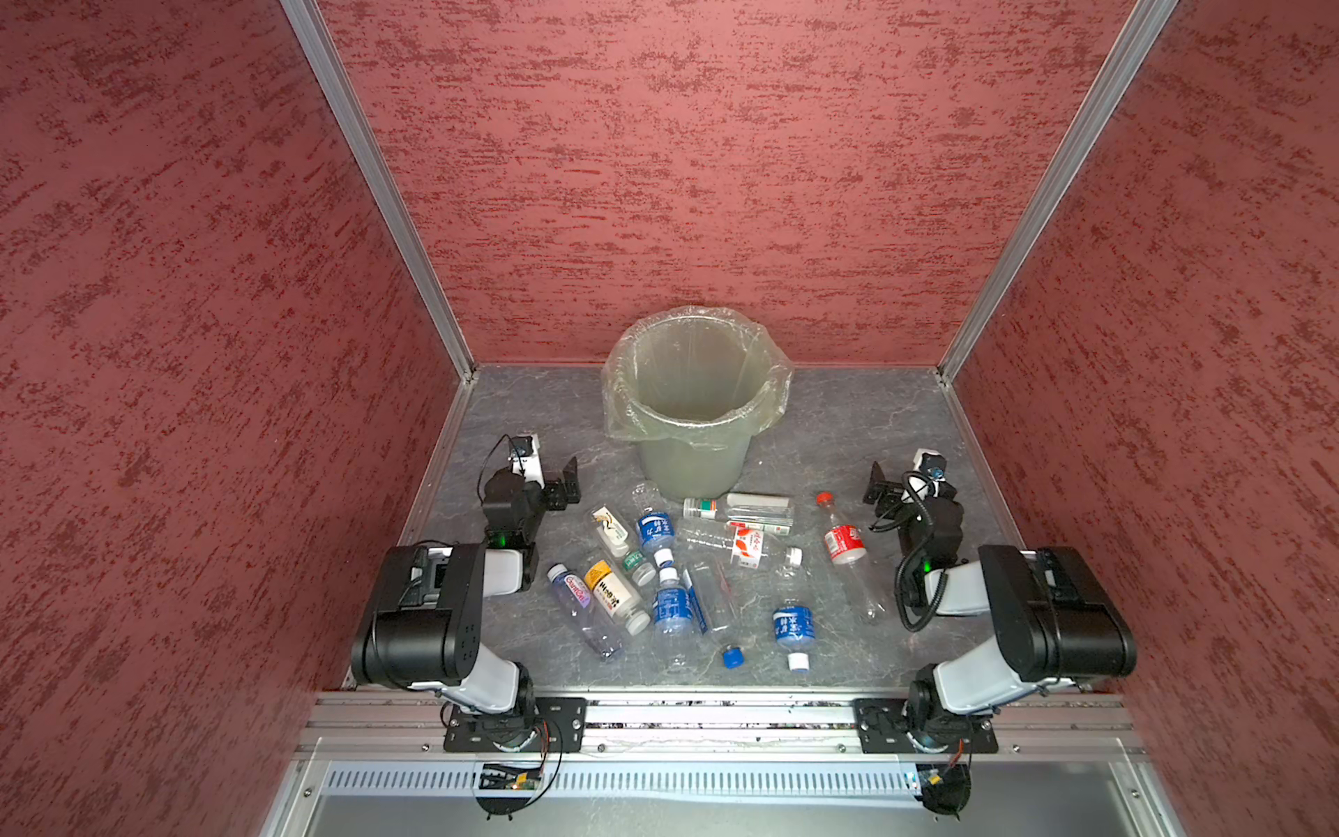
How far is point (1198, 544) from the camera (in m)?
0.664
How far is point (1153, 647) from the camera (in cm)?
72.6
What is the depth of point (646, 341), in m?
0.914
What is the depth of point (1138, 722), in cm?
75.3
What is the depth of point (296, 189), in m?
0.725
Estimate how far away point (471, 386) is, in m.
1.238
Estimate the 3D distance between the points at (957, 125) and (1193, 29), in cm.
28.2
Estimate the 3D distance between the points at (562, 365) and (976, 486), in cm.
95.9
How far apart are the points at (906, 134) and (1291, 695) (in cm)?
88.5
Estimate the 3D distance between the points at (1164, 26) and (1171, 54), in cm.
4.9
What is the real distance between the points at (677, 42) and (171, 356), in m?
0.756
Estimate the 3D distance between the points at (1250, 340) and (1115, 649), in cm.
44.2
